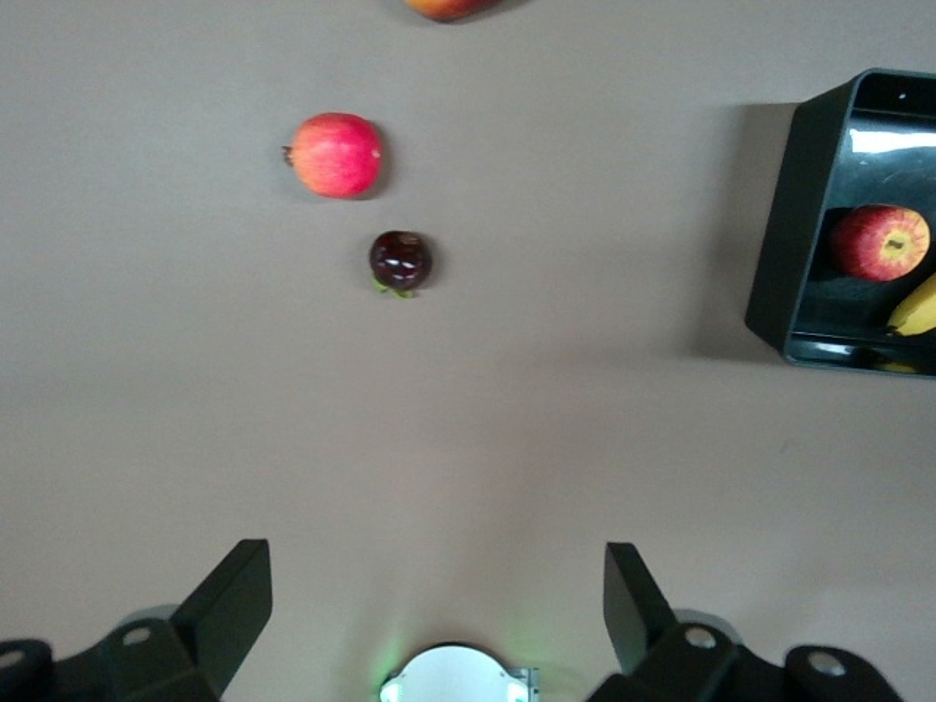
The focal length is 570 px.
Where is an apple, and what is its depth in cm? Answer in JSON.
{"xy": [879, 242], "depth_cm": 50.5}
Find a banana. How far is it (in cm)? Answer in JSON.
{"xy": [914, 315], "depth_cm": 55.4}
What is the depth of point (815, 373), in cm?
60.9
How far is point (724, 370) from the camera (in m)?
0.610
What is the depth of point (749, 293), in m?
0.586
